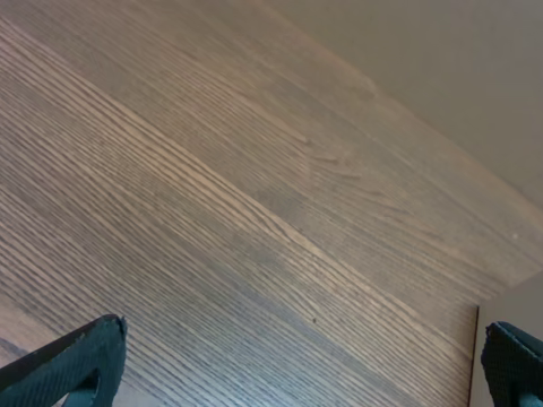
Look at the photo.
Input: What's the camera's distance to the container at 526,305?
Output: 28.2 centimeters
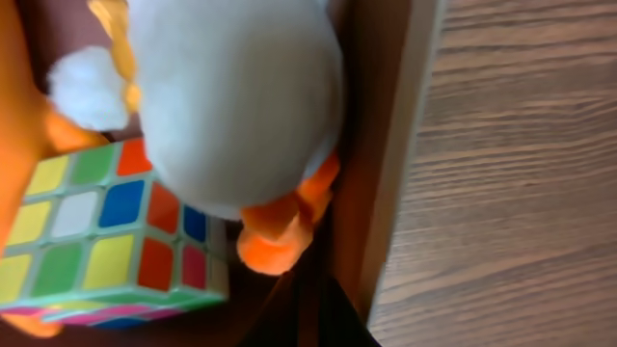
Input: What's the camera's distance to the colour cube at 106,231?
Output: 10.0 centimeters
